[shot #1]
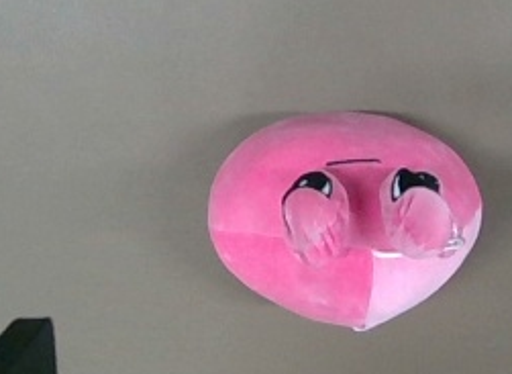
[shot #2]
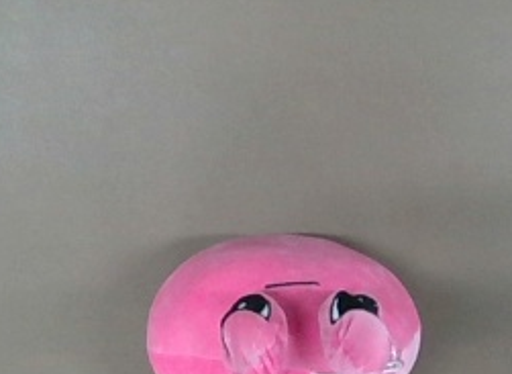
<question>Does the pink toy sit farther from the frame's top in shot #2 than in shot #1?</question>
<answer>yes</answer>
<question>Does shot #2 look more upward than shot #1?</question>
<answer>yes</answer>
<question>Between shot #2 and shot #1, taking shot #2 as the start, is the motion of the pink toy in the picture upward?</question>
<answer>yes</answer>
